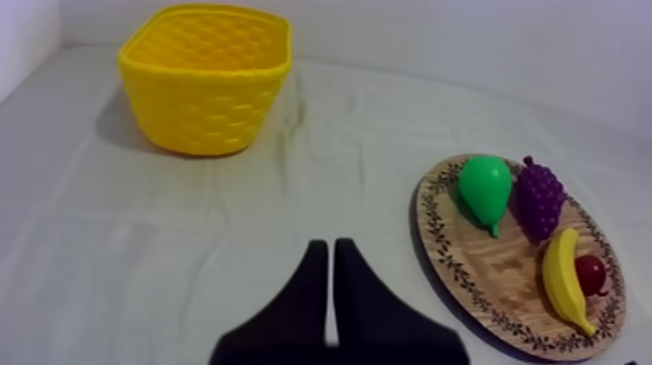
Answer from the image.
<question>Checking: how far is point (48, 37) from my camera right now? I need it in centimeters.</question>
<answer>51.9</answer>
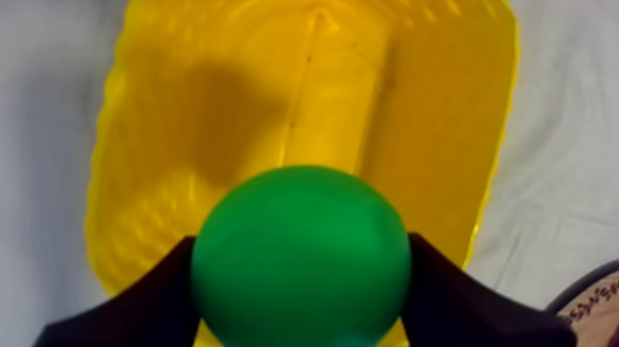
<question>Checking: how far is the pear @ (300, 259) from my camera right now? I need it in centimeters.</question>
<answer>10.5</answer>
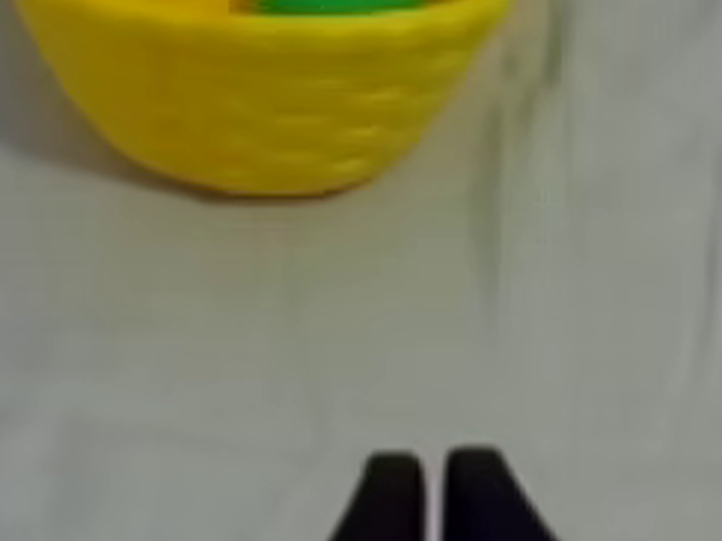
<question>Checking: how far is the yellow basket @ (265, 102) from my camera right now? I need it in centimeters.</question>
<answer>39.4</answer>
